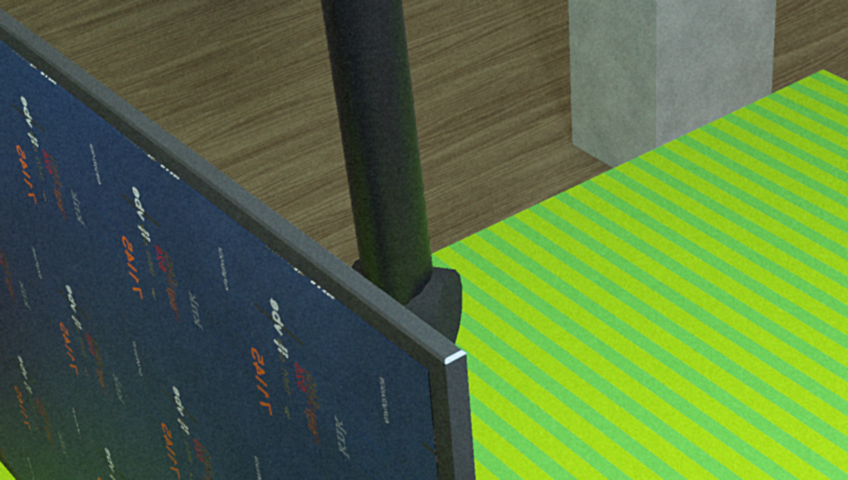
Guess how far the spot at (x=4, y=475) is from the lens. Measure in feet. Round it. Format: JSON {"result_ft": 4}
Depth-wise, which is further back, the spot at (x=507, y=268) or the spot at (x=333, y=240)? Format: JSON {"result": "spot at (x=333, y=240)"}
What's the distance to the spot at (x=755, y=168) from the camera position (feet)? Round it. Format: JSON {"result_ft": 5}
